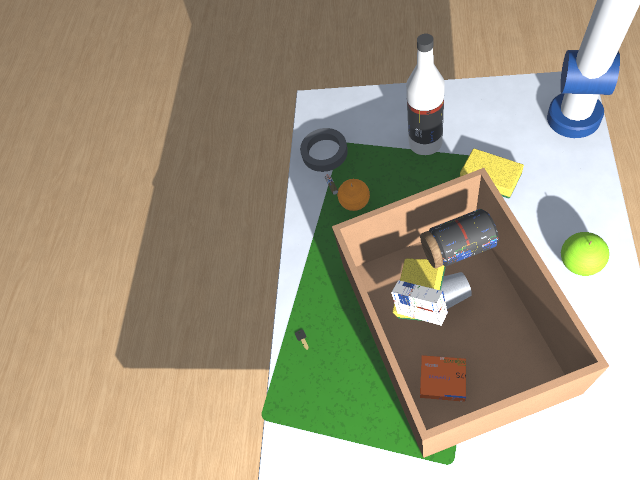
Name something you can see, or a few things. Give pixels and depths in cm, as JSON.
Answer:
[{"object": "bottle", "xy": [425, 101], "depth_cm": 114.3}, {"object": "sponge", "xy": [497, 170], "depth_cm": 121.0}]

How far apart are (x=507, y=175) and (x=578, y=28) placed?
5.000ft

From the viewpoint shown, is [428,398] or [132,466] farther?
[132,466]

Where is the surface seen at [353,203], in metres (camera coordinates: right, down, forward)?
(0.071, -0.077, 1.212)

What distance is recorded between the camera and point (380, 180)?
50.55 inches

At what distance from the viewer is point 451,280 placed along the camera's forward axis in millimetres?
1074

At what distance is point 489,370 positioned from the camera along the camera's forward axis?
1.044 meters

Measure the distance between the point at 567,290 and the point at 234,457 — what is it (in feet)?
3.748

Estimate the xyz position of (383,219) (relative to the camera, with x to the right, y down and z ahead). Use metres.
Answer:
(0.118, -0.038, 1.067)

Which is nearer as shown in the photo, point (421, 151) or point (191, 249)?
point (421, 151)

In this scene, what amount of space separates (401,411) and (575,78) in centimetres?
72.5

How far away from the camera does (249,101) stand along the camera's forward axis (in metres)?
2.461

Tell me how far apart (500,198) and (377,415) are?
1.469ft

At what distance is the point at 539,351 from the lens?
1046 mm

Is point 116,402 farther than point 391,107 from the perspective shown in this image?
Yes

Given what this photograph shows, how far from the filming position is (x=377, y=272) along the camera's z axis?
1.174 meters

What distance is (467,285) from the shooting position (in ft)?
3.510

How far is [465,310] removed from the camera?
1.106 meters
